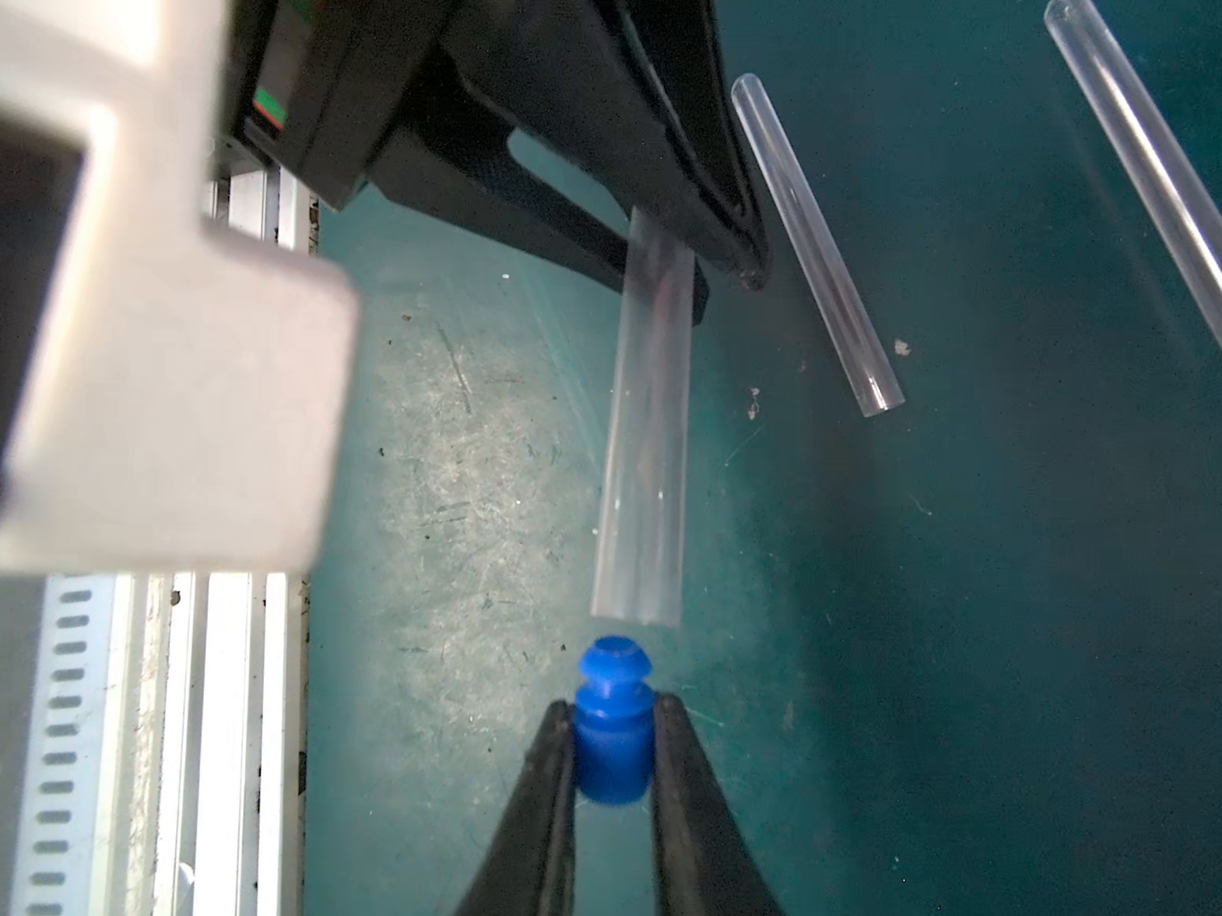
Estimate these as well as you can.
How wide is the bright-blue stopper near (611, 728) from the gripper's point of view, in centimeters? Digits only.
1.3
